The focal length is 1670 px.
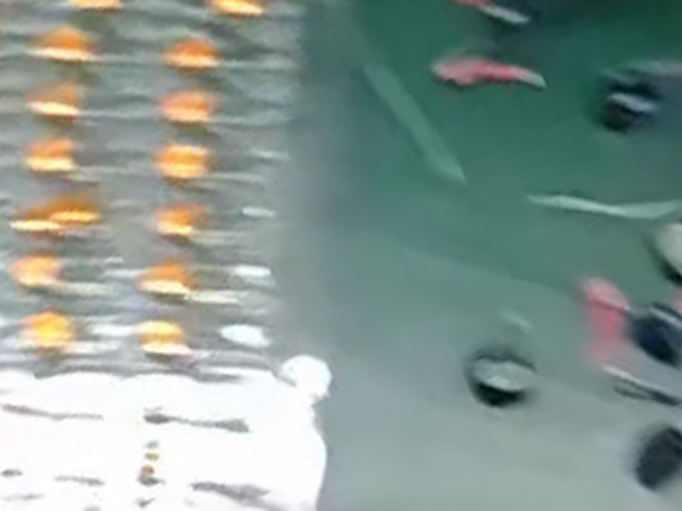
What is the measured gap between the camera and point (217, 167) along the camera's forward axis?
19.49 inches

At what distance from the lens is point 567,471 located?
474 mm

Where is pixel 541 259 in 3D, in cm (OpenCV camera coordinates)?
(5.9, 0.1, 49.1)

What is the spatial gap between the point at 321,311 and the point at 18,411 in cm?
9.4

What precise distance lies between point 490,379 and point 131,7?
15.8cm

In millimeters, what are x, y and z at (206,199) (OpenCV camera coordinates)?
(-40, -16, 494)

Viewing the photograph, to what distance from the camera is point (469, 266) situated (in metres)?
0.489

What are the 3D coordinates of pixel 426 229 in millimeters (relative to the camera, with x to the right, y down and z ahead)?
(25, -7, 493)

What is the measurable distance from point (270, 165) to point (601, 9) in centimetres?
11.3

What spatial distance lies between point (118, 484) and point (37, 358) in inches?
1.78

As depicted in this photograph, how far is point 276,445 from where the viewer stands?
1.557 feet

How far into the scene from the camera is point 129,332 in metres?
0.489

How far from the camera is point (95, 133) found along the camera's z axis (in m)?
0.501

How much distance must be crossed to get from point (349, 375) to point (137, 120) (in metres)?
0.100

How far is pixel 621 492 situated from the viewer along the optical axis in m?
0.473

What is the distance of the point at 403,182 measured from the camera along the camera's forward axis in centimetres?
49.7

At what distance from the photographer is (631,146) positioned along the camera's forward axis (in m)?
0.502
